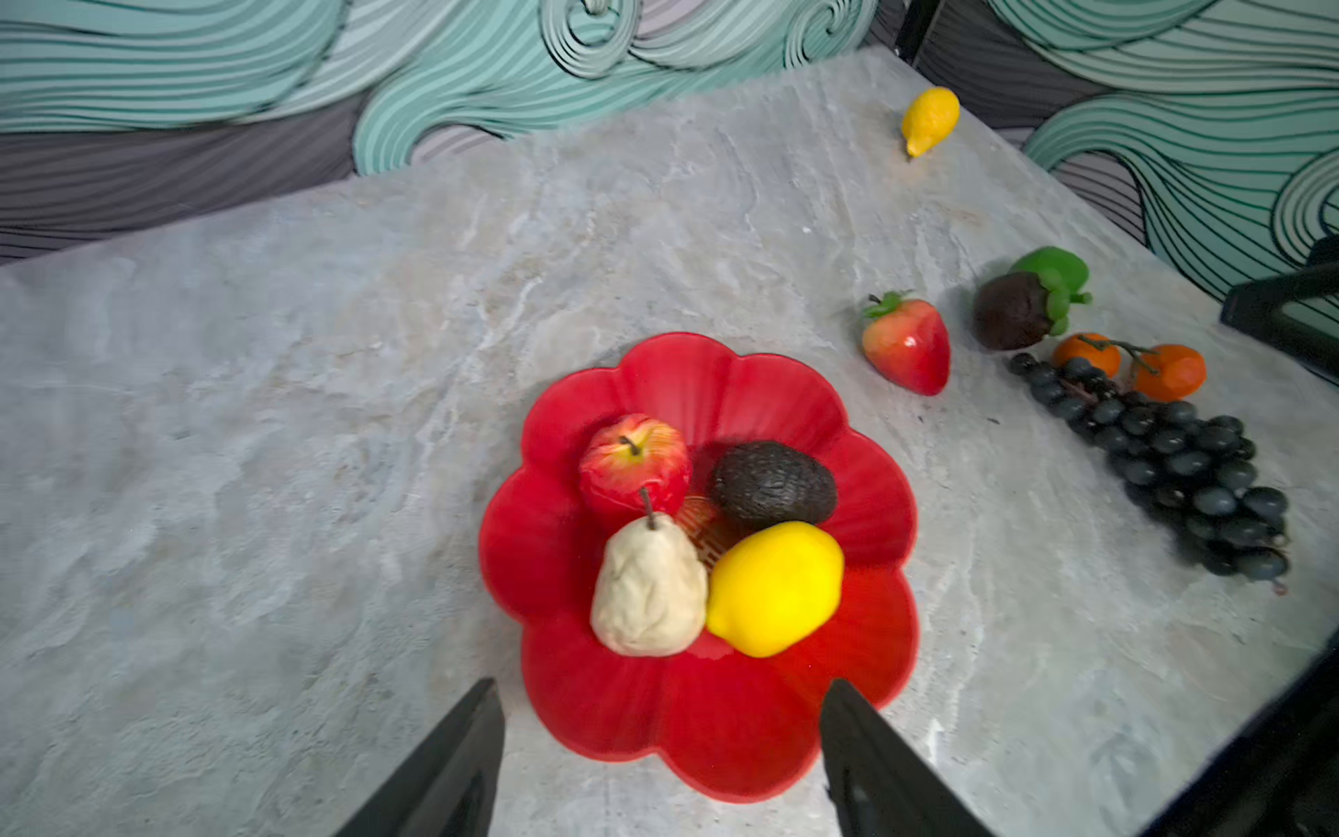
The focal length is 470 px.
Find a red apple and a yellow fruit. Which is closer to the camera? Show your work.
Red apple: at (634, 457), depth ~ 27.1 cm
Yellow fruit: at (774, 594), depth ~ 24.6 cm
Compare the depths: 24.6 < 27.1
Answer: yellow fruit
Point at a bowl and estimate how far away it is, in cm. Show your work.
Pixel: (718, 710)
Opposite edges: (495, 494), (918, 632)
Size in pixels = sqrt((918 - 495)**2 + (632 - 494)**2) = 445 px
Physical size ~ 24.5 cm
Depth = focal length * physical size / size in pixels = 470 * 24.5 / 445 = 25.9 cm
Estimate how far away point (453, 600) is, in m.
0.296
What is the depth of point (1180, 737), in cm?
28.0
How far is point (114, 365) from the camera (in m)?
0.363
